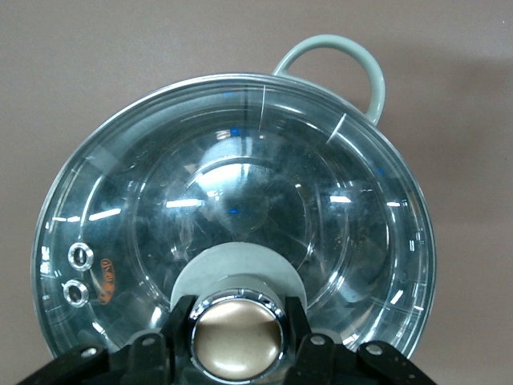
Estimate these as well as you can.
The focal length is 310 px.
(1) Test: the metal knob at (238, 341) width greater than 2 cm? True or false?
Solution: True
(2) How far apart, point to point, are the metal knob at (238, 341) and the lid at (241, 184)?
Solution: Approximately 10.8 cm
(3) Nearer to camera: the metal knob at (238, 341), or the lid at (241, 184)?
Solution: The metal knob
